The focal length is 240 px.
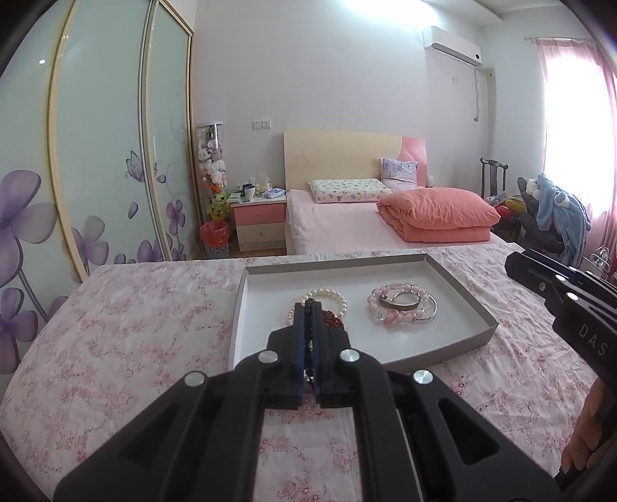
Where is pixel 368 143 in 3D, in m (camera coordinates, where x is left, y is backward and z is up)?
(-0.581, -2.061, 1.043)

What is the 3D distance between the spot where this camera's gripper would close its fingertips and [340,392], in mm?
69

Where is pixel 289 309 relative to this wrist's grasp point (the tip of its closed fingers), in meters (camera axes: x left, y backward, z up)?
(0.026, -0.192, -0.045)

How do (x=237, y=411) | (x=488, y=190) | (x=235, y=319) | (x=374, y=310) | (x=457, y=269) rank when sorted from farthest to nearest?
(x=488, y=190)
(x=457, y=269)
(x=374, y=310)
(x=235, y=319)
(x=237, y=411)

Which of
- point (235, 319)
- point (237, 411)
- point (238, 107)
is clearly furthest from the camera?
point (238, 107)

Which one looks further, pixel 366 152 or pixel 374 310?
pixel 366 152

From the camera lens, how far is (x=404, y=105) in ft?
6.45

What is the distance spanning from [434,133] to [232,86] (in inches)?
85.04

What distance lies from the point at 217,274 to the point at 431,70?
290.7 centimetres

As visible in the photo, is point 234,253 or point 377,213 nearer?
point 377,213

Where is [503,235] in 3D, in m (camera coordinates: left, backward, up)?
(-1.988, -1.798, 0.166)

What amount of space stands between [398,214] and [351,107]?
4.260ft

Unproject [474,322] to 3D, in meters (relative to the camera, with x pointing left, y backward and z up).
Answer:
(-0.236, -0.263, -0.100)

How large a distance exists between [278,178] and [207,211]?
0.74 meters

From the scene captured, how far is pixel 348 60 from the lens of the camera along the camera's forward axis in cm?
171.8

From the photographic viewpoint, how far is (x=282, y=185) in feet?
7.26

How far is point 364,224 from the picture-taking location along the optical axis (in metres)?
1.44

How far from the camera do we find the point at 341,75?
70.60 inches

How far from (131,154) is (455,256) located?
5.109 feet

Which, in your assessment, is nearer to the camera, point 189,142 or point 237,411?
point 237,411

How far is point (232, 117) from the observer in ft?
6.11

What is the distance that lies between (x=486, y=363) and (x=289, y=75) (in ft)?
7.80

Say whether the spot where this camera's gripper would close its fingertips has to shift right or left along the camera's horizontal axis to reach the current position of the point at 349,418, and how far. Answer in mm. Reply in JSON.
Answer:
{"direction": "right", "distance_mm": 39}

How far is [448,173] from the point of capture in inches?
92.68

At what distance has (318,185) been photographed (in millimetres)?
1948

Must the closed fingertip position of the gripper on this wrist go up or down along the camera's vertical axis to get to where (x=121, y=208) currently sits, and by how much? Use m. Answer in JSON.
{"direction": "up", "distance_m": 0.262}

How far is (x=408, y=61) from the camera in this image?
1734mm
